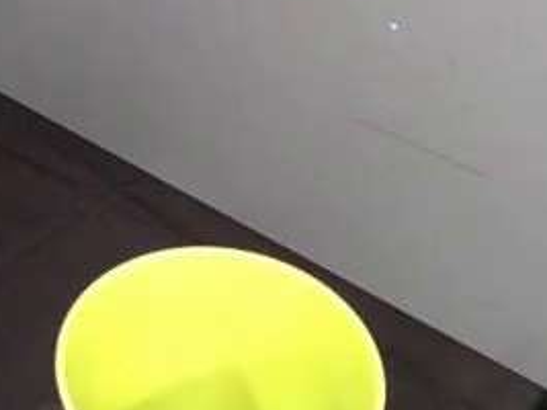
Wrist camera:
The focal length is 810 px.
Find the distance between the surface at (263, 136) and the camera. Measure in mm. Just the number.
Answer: 763
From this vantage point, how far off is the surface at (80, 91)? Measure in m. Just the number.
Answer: 0.872
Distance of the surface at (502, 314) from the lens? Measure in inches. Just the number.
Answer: 27.8
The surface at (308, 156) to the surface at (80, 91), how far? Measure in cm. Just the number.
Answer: 28.6
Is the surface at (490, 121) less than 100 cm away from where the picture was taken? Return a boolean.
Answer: true
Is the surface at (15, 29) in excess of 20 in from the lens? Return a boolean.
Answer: true
